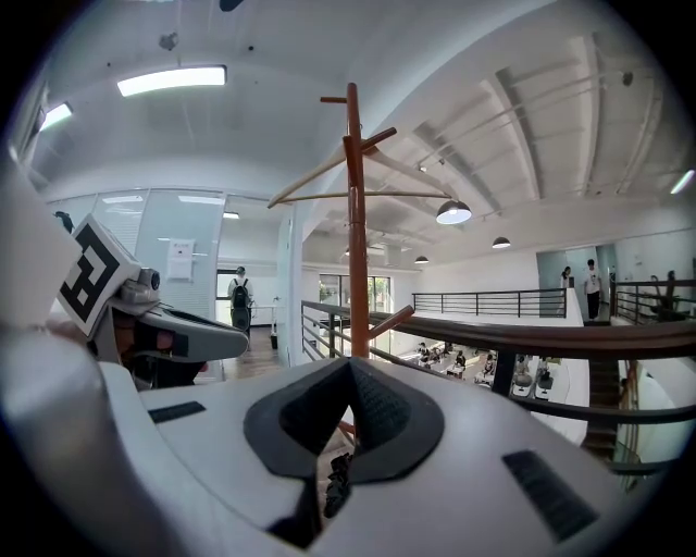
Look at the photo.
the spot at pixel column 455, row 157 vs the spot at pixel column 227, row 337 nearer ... the spot at pixel column 227, row 337
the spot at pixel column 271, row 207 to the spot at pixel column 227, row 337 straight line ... 1.2 feet
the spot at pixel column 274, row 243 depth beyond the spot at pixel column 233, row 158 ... 9.8 feet
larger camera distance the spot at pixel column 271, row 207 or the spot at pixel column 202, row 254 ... the spot at pixel column 202, row 254
